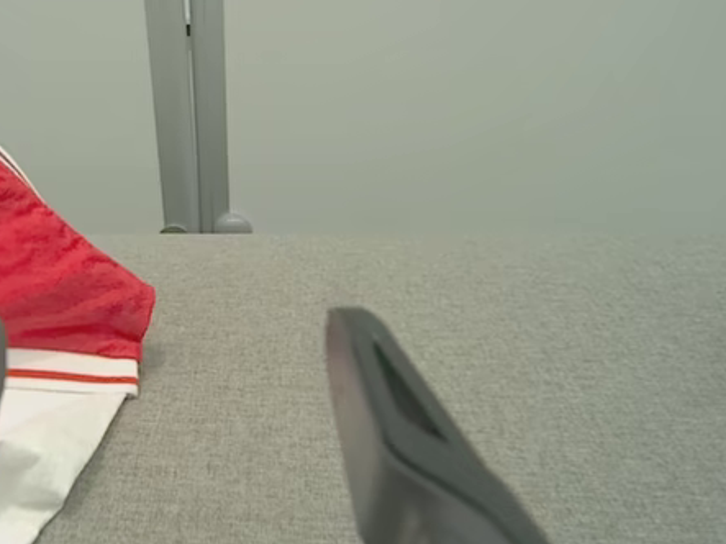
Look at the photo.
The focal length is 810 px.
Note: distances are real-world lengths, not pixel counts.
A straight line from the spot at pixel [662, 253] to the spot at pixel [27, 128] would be 58 cm long.
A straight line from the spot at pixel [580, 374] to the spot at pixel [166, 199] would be 54 cm long.
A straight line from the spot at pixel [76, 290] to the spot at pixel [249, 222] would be 53 cm long.
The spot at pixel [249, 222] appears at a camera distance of 85 cm.
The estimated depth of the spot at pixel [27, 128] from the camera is 77 cm.
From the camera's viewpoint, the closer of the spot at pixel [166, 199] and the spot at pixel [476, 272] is the spot at pixel [476, 272].
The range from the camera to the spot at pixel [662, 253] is 50 cm.
